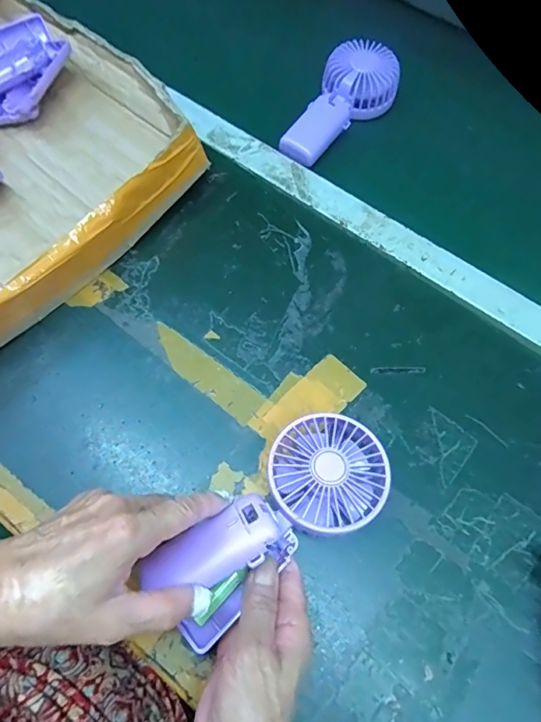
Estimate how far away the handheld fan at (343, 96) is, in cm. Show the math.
Endpoints: (381, 43), (308, 167)
True size ≈ 16.3 cm
Apparent size = √((381 - 308)² + (167 - 43)²) = 144 px
Focal length ≈ 450 px
Depth = focal length × true size / apparent size = 450 × 16.3 / 144 = 50.9 cm
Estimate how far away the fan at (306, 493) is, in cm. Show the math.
Endpoints: (177, 627), (384, 451)
True size ≈ 18.8 cm
Apparent size = √((384 - 177)² + (627 - 451)²) = 272 px
Depth = focal length × true size / apparent size = 450 × 18.8 / 272 = 31.1 cm
